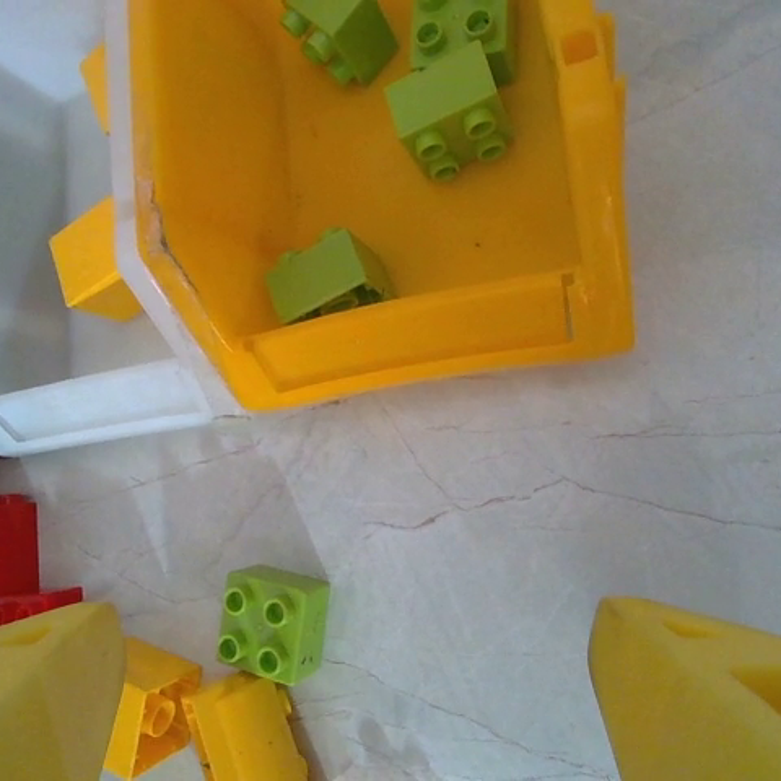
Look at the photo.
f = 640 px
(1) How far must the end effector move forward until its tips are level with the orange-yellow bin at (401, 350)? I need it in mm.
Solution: 102 mm
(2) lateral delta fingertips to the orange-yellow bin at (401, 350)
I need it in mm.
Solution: Right by 14 mm
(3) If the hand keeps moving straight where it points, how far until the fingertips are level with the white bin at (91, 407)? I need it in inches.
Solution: 5.4 in
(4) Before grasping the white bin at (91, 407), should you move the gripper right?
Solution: No
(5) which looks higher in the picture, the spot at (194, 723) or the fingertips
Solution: The fingertips
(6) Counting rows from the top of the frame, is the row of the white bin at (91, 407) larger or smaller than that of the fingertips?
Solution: Smaller
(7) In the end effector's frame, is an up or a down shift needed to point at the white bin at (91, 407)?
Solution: Down
